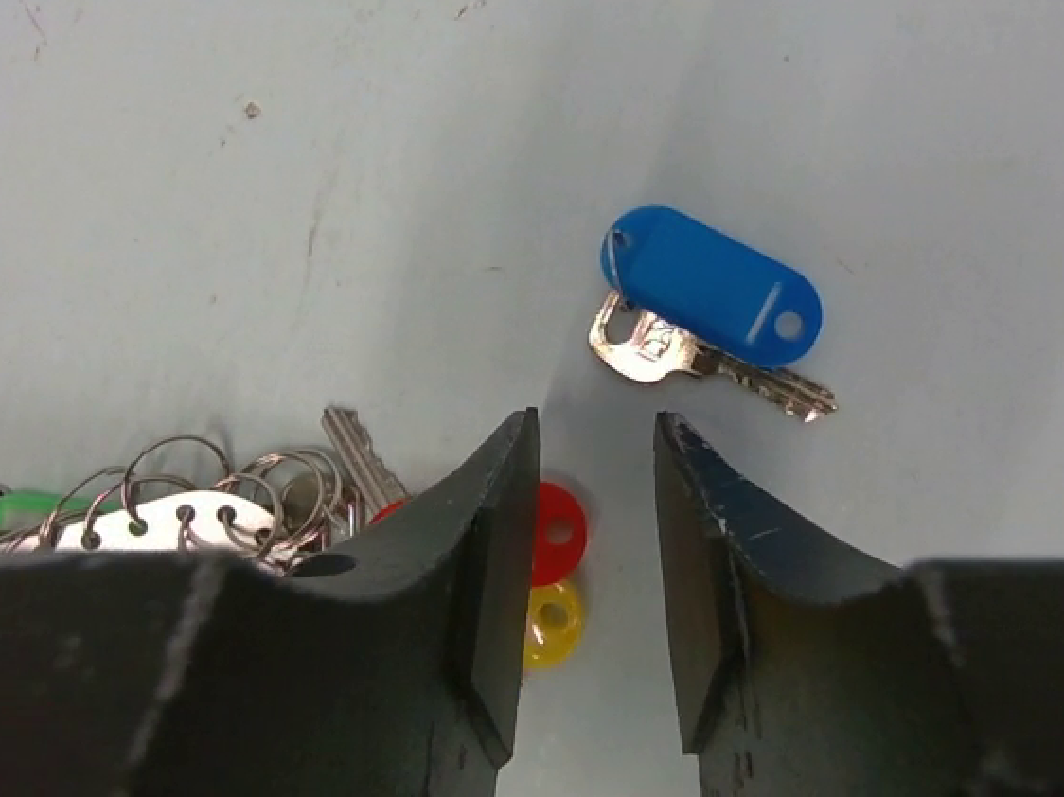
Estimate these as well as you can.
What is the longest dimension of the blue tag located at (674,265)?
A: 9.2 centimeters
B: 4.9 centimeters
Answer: B: 4.9 centimeters
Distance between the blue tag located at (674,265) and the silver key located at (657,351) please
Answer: 1.9 centimeters
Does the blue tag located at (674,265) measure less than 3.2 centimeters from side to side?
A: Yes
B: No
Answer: A: Yes
